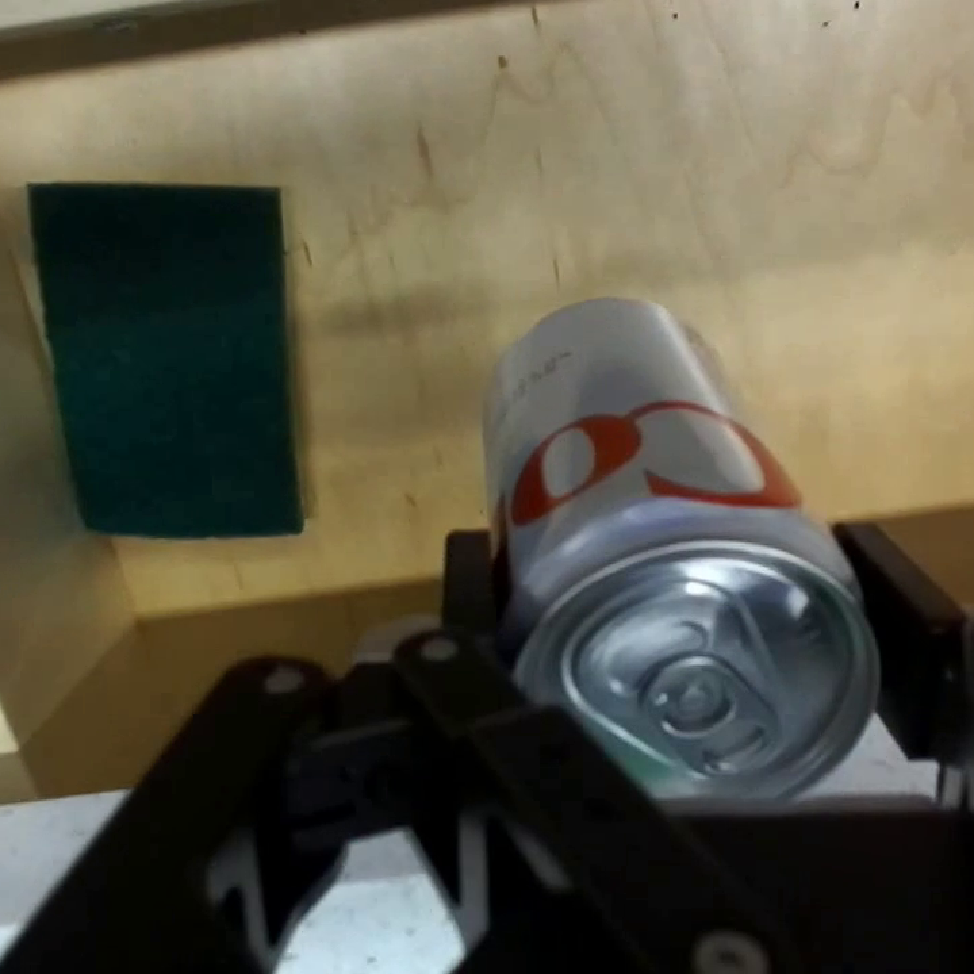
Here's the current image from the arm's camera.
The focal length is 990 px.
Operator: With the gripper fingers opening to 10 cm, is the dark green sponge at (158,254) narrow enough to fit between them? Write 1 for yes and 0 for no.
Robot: 1
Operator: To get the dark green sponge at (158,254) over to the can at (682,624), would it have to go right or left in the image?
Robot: Right
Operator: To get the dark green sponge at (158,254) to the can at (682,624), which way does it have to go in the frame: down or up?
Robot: Down
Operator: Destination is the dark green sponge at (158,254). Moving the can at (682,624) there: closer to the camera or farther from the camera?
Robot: Farther
